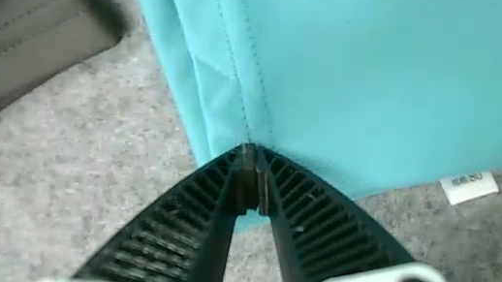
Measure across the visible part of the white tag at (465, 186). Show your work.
True size ≈ 1.6 cm
Endpoints: (445, 193), (494, 178)
Apparent size = √((494 - 445)² + (193 - 178)²) = 51 px
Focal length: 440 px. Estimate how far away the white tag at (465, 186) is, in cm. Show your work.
Distance from the camera = focal length × true size / apparent size = 440 × 1.6 / 51 = 13.8 cm
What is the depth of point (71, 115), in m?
0.140
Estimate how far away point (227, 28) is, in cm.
11.5
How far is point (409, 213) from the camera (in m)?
0.144
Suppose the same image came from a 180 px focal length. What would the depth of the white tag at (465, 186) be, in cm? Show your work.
Distance from the camera = focal length × true size / apparent size = 180 × 1.6 / 51 = 5.6 cm
